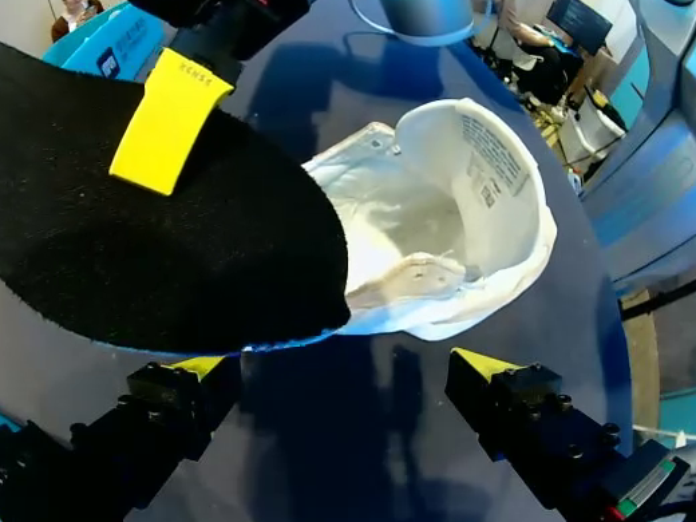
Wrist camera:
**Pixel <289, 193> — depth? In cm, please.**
9.4 cm

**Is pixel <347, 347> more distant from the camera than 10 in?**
No

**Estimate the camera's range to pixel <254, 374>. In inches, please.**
7.5 in

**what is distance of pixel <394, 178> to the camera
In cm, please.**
16.5 cm

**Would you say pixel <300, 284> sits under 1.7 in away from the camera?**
No

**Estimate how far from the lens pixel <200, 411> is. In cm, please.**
6.9 cm

